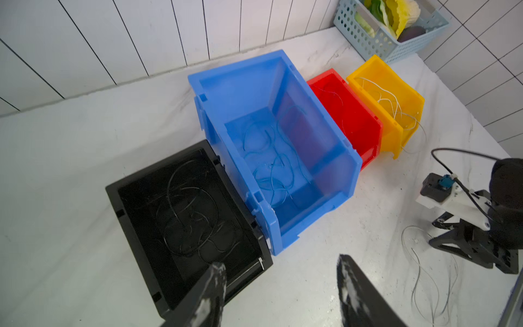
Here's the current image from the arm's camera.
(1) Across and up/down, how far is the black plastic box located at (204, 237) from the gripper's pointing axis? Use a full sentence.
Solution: The sideways and vertical offset from the gripper's axis to the black plastic box located at (204, 237) is 9.6 cm left and 12.2 cm down.
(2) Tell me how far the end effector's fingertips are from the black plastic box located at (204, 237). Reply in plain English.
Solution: Straight-line range from the fingertips to the black plastic box located at (204, 237): 20.4 cm.
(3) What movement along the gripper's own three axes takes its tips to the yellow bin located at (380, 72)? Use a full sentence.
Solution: The fingertips will meet the yellow bin located at (380, 72) after a gripper-frame move of 23.5 cm right, 7.5 cm up and 37.3 cm forward.
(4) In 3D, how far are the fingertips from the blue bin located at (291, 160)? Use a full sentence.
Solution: Right now, the blue bin located at (291, 160) is 25.6 cm from the gripper tips.
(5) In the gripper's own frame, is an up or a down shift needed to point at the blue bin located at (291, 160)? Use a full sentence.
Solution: To aim directly at the blue bin located at (291, 160), the end effector must shift, in its own frame, down.
